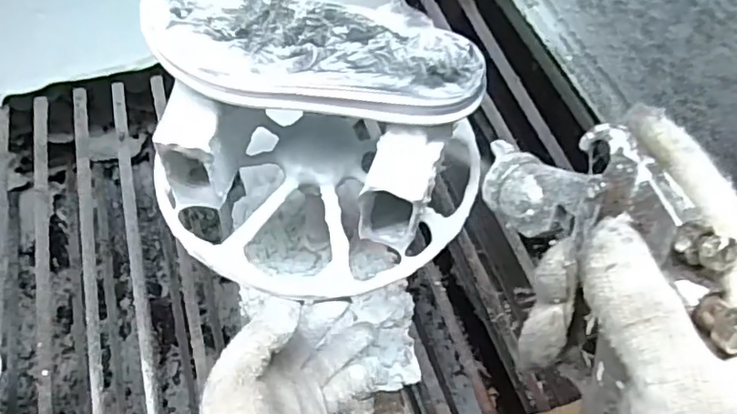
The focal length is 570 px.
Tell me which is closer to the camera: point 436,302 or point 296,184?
point 296,184

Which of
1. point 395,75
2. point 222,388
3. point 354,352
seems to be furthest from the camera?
point 354,352

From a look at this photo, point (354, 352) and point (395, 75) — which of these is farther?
point (354, 352)

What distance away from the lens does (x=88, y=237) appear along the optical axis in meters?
0.799

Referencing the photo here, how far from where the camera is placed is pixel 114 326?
109.3 cm

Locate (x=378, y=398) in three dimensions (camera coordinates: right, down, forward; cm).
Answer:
(1.0, 21.0, 61.0)

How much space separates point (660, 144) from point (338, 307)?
0.277m

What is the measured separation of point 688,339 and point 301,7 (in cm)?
33.0

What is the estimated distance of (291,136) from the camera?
0.516m

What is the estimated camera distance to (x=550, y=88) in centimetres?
97.5

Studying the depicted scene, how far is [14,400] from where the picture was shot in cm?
99.4

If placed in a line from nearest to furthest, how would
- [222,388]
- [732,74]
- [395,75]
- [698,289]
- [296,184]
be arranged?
[698,289] → [222,388] → [395,75] → [296,184] → [732,74]

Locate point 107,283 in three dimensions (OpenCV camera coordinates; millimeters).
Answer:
(-543, 159, 1132)

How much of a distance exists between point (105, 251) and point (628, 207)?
1.151 m

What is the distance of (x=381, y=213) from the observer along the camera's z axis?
1.538 ft

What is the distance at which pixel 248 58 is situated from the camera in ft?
1.304

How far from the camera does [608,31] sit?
27.93 inches

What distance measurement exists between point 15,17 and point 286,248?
0.717m

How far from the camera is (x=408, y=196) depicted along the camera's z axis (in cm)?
39.4

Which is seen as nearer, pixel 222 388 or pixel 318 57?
pixel 222 388

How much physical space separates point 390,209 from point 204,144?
0.515 feet

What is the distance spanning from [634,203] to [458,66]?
0.199 m

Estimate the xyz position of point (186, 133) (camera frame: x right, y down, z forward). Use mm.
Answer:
(-133, -53, 410)
